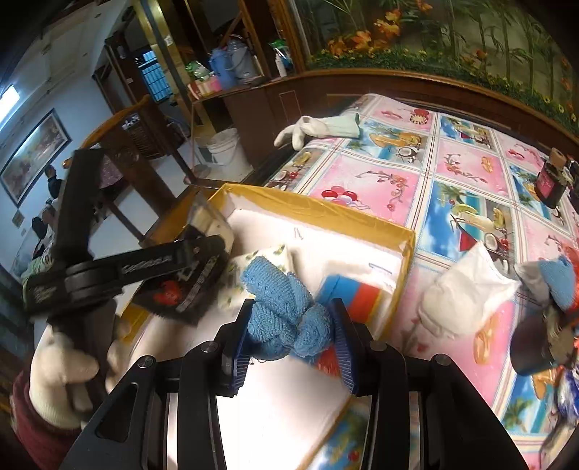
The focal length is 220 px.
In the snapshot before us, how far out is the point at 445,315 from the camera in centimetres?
15.9

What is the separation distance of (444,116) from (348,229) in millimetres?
450

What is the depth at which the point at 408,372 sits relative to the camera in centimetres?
6.3

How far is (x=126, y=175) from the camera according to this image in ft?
2.20

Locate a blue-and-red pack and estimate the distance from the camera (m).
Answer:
(355, 293), 0.177 m

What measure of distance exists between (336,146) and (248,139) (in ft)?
4.65

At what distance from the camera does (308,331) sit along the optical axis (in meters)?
0.09

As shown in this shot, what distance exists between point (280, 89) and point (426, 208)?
1.31 metres

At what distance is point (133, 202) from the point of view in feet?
6.87

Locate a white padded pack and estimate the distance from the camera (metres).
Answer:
(467, 289), 0.164 metres

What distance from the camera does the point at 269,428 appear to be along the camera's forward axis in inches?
5.39

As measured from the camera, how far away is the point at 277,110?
123.0 centimetres

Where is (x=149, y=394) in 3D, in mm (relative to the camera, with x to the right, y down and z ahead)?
(-44, 45, 47)

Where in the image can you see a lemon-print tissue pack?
(268, 257)

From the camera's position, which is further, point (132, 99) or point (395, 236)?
point (132, 99)

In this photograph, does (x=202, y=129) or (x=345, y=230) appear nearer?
(x=345, y=230)

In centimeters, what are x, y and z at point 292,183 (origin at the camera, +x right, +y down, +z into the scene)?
(-0.2, -9.1, 30.1)

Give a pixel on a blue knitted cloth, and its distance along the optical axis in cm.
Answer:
[286, 315], 10.0 cm

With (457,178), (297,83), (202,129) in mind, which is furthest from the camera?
(202,129)

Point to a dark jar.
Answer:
(550, 177)

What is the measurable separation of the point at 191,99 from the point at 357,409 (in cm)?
209.5

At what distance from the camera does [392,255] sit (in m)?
0.20
